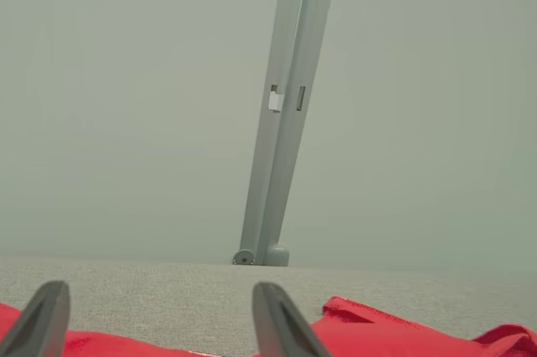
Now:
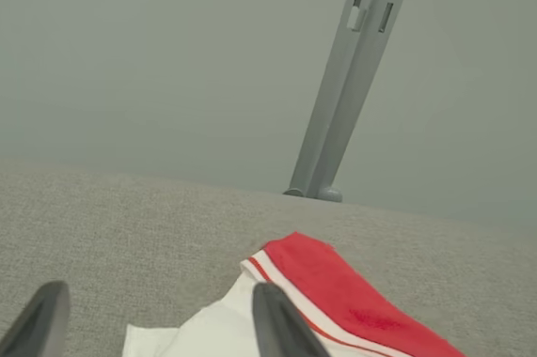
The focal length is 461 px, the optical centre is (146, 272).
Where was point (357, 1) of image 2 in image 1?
[274, 88]
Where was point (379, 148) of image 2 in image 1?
[313, 208]
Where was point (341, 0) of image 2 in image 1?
[261, 88]
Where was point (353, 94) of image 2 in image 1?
[282, 164]
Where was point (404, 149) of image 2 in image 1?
[336, 206]
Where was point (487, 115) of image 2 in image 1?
[402, 170]
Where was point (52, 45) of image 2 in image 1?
[10, 147]
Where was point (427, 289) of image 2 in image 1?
hidden
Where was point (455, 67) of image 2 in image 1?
[366, 133]
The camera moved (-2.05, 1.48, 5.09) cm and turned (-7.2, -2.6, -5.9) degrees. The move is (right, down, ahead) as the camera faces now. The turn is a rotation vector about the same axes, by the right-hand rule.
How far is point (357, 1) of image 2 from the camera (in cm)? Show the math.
Match in image 1: (274, 88)
Lens distortion: too large to triangulate
Depth by eye ≈ 56.0 cm
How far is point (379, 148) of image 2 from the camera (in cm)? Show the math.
Match in image 1: (313, 208)
Lens distortion: small
Corrected for the turn = (313, 208) rotated by (7.2, 2.6, 5.9) degrees = (350, 166)
Parallax in x = 350 - 379 = -29 px
Pixels from centre = 350 - 146 = 204 px
Depth = (focal length * move right - pixels from centre * move ahead) / parallax = (461 * (-2.05) - 204 * 5.09) / (-29) = (-945.05 - 1038.36) / (-29) = -1983.41 / (-29) = 68.4 cm
